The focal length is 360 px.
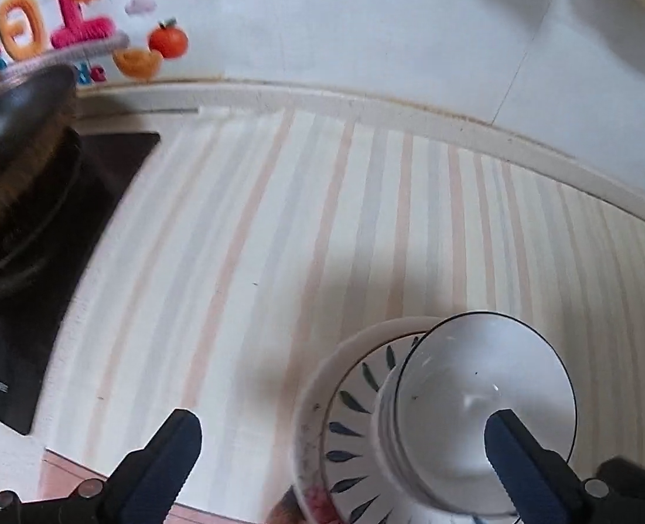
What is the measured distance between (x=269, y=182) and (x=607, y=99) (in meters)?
0.442

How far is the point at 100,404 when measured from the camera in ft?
0.833

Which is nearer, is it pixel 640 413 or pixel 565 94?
pixel 640 413

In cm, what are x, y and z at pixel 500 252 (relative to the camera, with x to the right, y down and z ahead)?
(19.4, -1.4, 36.2)

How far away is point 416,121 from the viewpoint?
432 millimetres

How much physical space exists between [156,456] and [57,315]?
1.003 ft

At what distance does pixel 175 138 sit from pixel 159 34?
5.90 inches

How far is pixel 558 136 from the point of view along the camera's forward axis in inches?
15.67

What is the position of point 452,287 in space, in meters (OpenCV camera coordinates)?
(0.126, 0.023, 0.334)

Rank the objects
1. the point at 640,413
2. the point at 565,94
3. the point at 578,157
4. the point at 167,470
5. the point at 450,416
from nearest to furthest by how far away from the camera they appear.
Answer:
the point at 167,470
the point at 450,416
the point at 640,413
the point at 565,94
the point at 578,157

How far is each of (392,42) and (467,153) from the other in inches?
7.14

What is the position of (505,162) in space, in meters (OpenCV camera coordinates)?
(0.251, -0.146, 0.445)

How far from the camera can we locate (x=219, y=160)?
40.4 centimetres

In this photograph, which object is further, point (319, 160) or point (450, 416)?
point (319, 160)

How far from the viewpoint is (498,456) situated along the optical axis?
90mm

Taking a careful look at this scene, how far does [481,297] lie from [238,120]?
366 mm

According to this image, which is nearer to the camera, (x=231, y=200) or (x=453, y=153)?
(x=231, y=200)

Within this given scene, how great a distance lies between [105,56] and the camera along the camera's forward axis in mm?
388

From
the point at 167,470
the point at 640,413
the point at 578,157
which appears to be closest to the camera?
the point at 167,470

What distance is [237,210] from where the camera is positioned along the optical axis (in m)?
0.366

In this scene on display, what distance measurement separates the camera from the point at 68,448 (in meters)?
0.228

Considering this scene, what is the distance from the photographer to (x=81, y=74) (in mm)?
409

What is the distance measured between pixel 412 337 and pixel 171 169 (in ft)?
1.084
